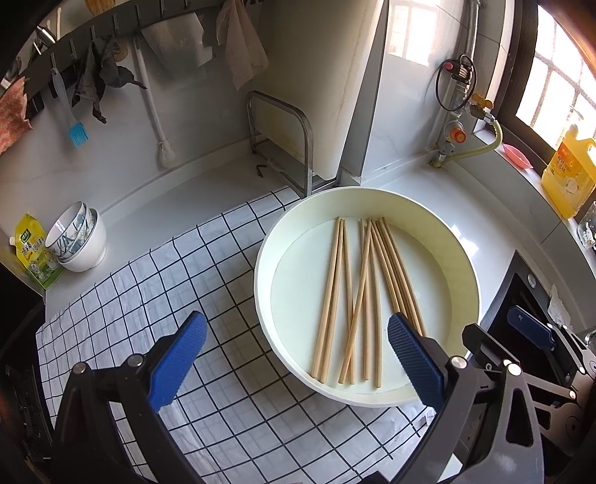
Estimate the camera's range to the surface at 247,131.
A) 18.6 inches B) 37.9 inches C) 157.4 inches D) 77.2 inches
A) 18.6 inches
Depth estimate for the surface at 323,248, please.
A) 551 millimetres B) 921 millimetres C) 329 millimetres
C) 329 millimetres
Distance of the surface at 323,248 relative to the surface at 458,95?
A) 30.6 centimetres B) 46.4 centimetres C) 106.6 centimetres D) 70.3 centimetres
B) 46.4 centimetres
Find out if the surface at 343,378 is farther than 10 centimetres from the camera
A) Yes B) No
A) Yes
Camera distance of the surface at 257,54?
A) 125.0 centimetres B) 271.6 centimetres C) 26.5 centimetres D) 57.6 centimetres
C) 26.5 centimetres
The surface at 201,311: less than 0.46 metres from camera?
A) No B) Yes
B) Yes
